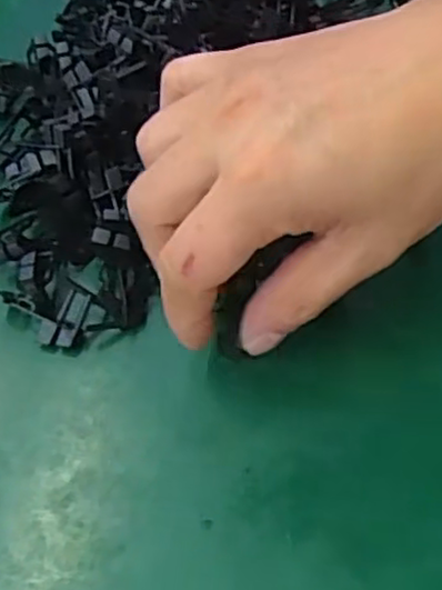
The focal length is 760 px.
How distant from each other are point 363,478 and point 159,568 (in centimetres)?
8.3

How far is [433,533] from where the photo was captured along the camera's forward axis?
0.952 feet

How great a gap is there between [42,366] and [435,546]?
173mm

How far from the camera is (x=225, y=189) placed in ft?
0.810

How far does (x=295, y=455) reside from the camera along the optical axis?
1.012 ft

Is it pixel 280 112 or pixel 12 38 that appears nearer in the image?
pixel 280 112

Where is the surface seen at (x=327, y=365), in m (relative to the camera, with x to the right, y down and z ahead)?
(0.045, 0.029, 0.326)

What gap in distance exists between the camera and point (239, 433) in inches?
12.33

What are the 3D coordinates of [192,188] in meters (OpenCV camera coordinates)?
(-0.010, -0.038, 0.266)

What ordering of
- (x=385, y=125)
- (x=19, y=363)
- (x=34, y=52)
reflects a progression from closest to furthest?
(x=385, y=125), (x=19, y=363), (x=34, y=52)

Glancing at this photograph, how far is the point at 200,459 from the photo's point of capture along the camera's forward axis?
0.310 metres

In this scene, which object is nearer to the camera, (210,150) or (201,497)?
(210,150)

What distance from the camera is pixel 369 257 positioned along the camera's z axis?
268 mm

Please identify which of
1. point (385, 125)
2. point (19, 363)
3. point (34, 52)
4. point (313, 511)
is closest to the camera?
point (385, 125)

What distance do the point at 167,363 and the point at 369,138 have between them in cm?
13.9

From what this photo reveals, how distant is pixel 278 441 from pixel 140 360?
6.8 cm

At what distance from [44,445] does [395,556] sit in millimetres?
142

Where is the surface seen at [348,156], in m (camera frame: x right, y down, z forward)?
(0.041, -0.045, 0.240)

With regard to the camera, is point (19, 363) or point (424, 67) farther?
point (19, 363)

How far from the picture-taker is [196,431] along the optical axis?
0.315m

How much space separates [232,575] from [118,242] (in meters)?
0.136

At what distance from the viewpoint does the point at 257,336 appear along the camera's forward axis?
0.301 m

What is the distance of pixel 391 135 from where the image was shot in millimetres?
240
